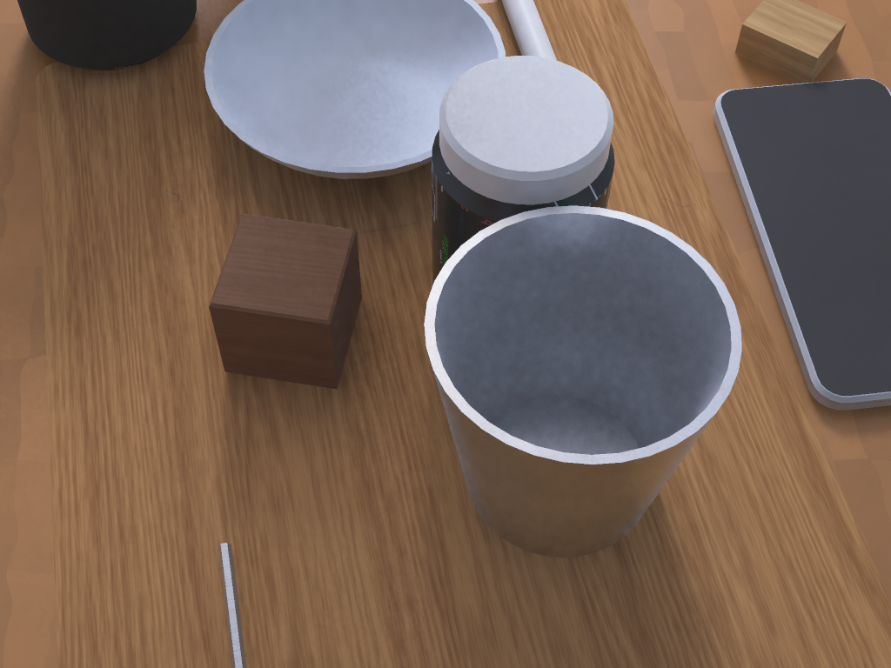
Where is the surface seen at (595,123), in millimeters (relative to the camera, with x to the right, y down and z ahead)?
(47, -66, 398)

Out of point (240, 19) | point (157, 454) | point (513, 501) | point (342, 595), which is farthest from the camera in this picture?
point (240, 19)

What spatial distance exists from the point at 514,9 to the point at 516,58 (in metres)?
0.154

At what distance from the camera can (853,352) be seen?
0.459m

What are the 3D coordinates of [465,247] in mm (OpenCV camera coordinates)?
(6, -26, 383)

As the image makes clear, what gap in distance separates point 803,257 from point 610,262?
117 mm

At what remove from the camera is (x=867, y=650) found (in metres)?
0.402

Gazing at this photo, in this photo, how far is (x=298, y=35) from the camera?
550mm

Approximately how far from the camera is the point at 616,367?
0.433m

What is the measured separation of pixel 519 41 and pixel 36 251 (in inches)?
8.76

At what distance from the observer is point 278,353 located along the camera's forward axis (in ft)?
1.457

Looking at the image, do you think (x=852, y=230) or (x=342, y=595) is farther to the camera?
(x=852, y=230)

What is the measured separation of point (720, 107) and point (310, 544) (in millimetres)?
255

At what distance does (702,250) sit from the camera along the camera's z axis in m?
0.496

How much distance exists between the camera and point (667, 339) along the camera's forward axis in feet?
1.333

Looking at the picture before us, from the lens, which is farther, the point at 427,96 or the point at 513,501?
the point at 427,96

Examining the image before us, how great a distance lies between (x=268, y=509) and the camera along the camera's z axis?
1.409 feet
